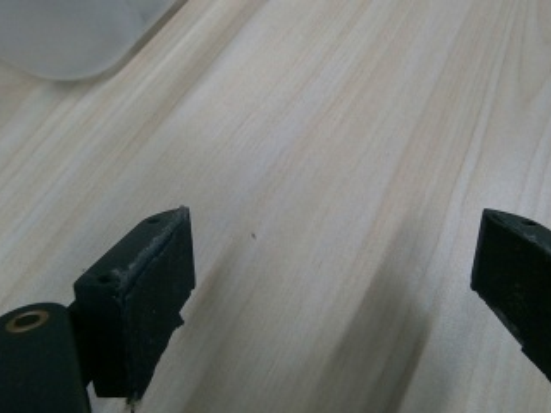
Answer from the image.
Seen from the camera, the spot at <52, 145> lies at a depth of 13.4 cm.
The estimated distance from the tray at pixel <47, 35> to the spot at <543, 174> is 19.7 cm.
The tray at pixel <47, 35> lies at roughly 14.9 cm from the camera.
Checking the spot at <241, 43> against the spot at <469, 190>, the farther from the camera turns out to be the spot at <241, 43>.
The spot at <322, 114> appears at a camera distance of 14.3 cm.
